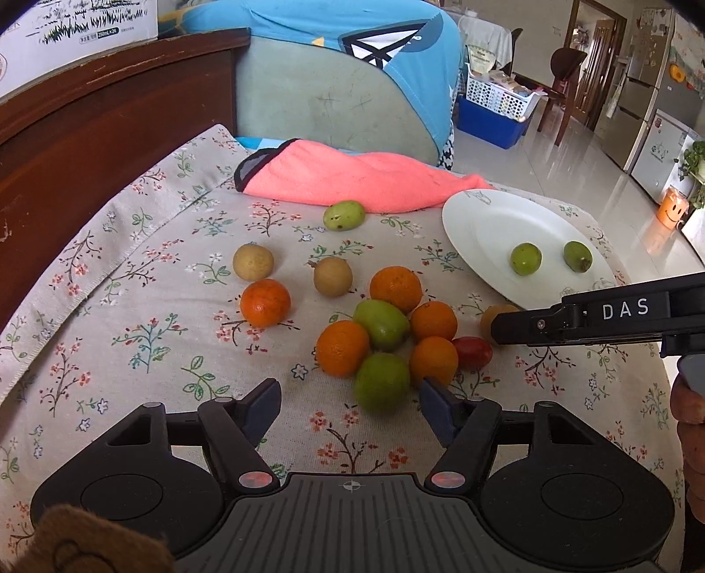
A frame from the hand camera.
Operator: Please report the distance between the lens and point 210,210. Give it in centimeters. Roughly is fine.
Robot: around 30 cm
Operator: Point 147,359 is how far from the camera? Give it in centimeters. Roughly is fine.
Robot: around 18 cm
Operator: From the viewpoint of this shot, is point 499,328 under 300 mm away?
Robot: yes
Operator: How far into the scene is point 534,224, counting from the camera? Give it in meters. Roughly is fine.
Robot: around 0.33 m
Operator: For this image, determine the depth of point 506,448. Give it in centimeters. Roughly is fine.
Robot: around 16 cm
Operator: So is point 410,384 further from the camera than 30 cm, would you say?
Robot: no
